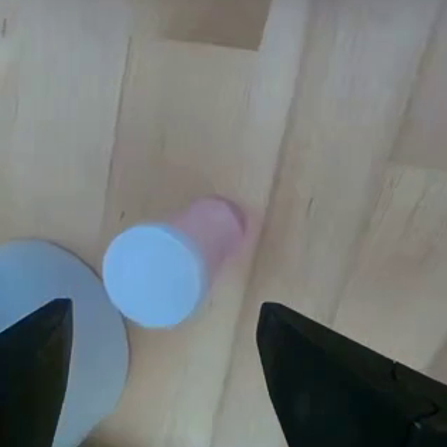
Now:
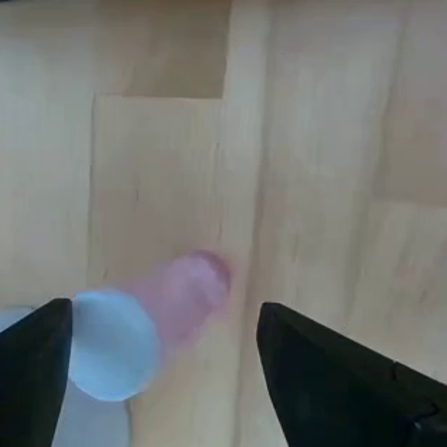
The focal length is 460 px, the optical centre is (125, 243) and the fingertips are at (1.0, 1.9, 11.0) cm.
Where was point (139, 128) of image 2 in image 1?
[172, 73]
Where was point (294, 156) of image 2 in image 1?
[322, 113]
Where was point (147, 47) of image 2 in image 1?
out of view
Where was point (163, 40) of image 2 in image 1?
out of view
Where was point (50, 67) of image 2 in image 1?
[86, 1]
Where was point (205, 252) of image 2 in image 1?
[225, 198]
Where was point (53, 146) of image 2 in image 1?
[81, 83]
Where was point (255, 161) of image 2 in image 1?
[282, 116]
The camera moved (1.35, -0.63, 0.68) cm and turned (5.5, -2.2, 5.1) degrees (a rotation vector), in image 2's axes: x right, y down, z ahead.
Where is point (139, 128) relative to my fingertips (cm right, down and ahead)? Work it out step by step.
In image 1: (172, 73)
Lens distortion: small
Without the rotation = (172, 73) rotated by (-5.5, 2.2, -5.1) degrees = (175, 117)
Disparity in x = 175 − 139 = 36 px
Pixels from centre = 175 − 125 = 50 px
Depth = (focal length × move right − pixels from centre × move ahead) / disparity = (460 × 1.35 − 50 × 0.68) / 36 = (621 − 34) / 36 = 587 / 36 = 16.3 cm
Right of the camera = (x − centre x) × depth / focal length = (139 − 125) × 16.3 / 460 = 0.5 cm
Down from the camera = (y − centre y) × depth / focal length = (128 − 243) × 16.3 / 460 = -4.1 cm
Offset = (right, down, depth) − fingertips = (0.5, -4.1, 16.3) − (1.0, 1.9, 11.0) = (-0.5, -6.0, 5.3) cm
Between the fingers? no
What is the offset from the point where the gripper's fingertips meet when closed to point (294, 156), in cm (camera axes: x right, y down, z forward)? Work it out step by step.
In image 1: (322, 113)
Lens distortion: small
Without the rotation = (322, 113) rotated by (-5.5, 2.2, -5.1) degrees = (328, 140)
Disparity in x = 328 − 294 = 34 px
Pixels from centre = 328 − 125 = 203 px
Depth = (focal length × move right − pixels from centre × move ahead) / disparity = (460 × 1.35 − 203 × 0.68) / 34 = (621 − 138.04) / 34 = 482.96 / 34 = 14.2 cm
Right of the camera = (x − centre x) × depth / focal length = (294 − 125) × 14.2 / 460 = 5.2 cm
Down from the camera = (y − centre y) × depth / focal length = (156 − 243) × 14.2 / 460 = -2.7 cm
Offset = (right, down, depth) − fingertips = (5.2, -2.7, 14.2) − (1.0, 1.9, 11.0) = (4.2, -4.6, 3.2) cm
Between the fingers? no
